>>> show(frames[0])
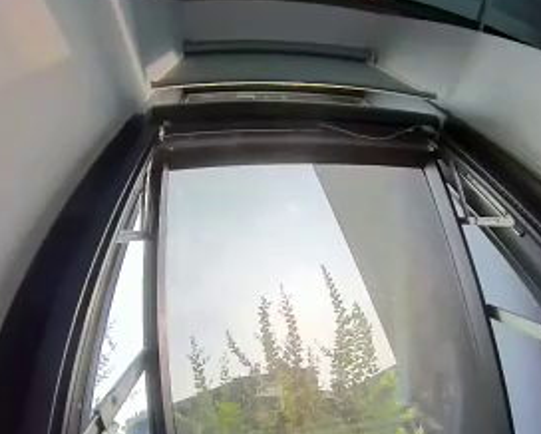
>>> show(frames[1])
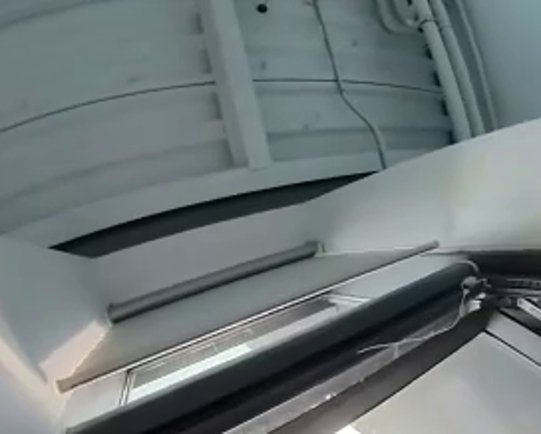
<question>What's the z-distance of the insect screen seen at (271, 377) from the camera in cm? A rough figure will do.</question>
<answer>32 centimeters</answer>
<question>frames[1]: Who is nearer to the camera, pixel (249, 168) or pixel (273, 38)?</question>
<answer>pixel (249, 168)</answer>
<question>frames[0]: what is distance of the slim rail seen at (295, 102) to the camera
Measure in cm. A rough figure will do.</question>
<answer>70 centimeters</answer>
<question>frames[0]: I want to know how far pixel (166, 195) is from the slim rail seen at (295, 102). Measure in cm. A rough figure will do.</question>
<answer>35 centimeters</answer>
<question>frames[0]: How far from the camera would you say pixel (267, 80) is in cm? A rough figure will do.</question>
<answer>76 centimeters</answer>
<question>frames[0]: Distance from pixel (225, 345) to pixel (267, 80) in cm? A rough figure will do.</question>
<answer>62 centimeters</answer>
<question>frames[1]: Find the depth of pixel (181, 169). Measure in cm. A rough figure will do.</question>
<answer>141 centimeters</answer>
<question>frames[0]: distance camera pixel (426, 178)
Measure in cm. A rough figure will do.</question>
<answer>75 centimeters</answer>
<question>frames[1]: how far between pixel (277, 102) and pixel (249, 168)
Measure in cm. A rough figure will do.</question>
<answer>51 centimeters</answer>
